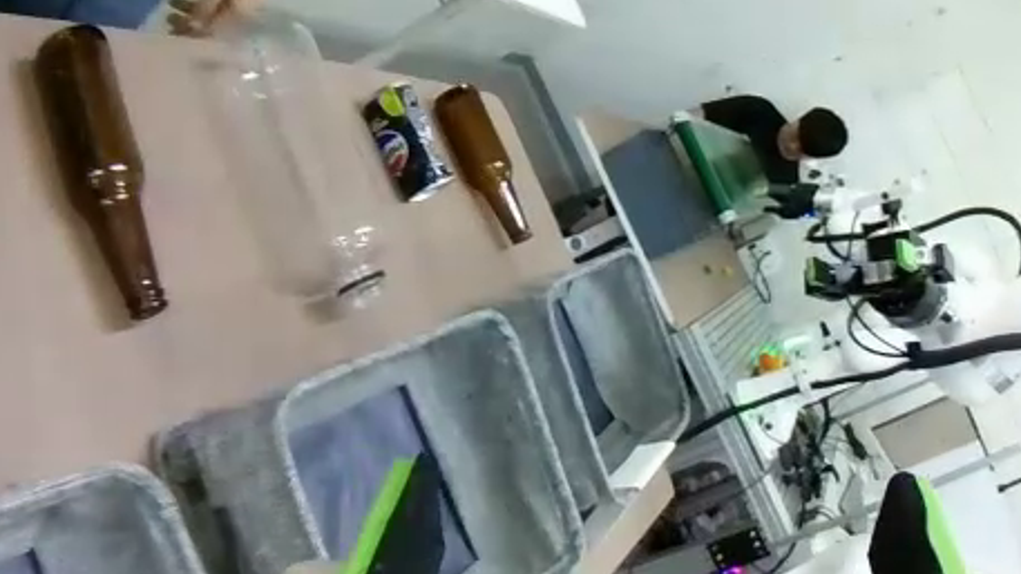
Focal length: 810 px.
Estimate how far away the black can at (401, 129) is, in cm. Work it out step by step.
Real size ≈ 11.3 cm
Edge pixels: (384, 90), (430, 195)
Size in pixels = √((430 − 384)² + (195 − 90)²) = 115 px
Depth = focal length × real size ÷ size in pixels = 810 × 11.3 ÷ 115 = 79.6 cm
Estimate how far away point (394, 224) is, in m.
0.74
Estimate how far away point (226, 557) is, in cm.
40.7
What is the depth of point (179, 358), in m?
0.47
